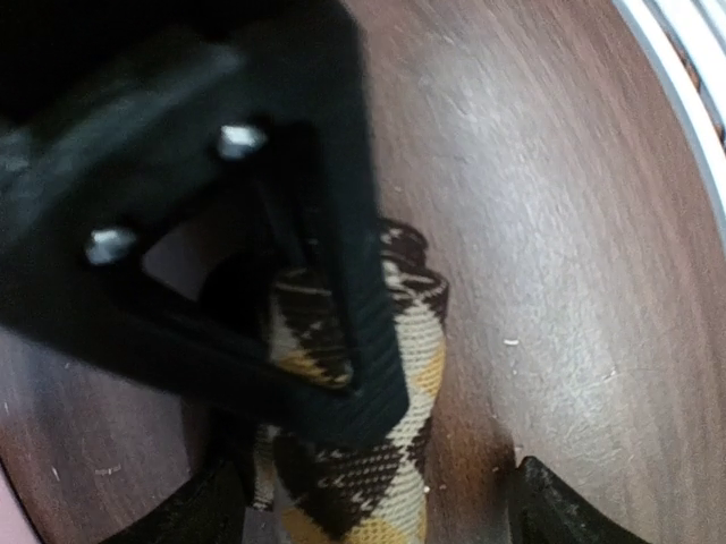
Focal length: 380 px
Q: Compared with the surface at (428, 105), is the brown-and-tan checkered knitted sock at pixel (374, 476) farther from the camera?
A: No
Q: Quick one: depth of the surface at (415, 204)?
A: 10.4 cm
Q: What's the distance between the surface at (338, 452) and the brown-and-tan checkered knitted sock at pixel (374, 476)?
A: 0.9 cm
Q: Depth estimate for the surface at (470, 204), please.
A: 10.2 cm
